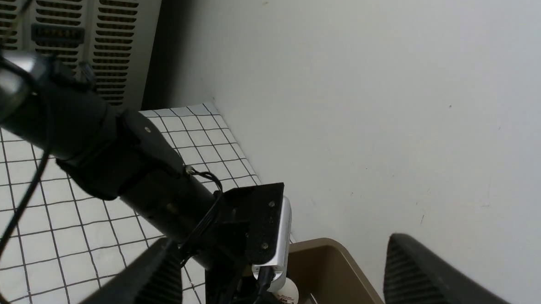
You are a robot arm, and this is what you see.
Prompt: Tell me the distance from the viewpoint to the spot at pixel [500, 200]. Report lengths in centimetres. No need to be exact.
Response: About 44 centimetres

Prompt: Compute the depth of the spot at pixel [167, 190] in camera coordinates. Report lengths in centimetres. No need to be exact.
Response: About 34 centimetres

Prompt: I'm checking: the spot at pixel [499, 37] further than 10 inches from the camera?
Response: Yes

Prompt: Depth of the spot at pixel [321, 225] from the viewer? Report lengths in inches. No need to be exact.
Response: About 27 inches

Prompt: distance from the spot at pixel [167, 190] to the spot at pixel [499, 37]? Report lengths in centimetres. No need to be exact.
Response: About 37 centimetres

